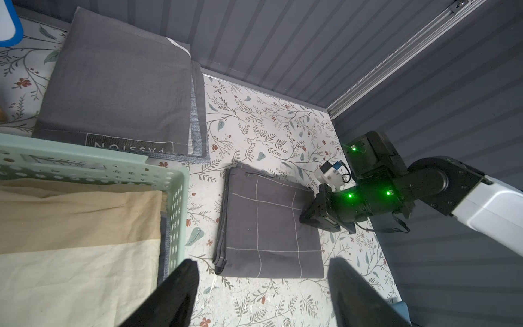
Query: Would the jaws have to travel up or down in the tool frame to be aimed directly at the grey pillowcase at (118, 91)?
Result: Up
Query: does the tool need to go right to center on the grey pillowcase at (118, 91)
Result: Nope
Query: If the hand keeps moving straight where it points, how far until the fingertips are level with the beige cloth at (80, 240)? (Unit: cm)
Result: 7.7 centimeters
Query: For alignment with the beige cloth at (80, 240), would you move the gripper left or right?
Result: Left
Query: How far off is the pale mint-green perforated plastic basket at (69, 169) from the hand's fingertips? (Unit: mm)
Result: 260 millimeters
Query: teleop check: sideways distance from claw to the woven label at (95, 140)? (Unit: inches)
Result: Left by 9.3 inches
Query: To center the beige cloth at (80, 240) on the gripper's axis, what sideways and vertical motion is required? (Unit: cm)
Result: Left by 19.2 centimeters and down by 6.9 centimeters
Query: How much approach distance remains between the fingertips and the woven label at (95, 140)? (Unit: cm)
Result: 18.5 centimeters
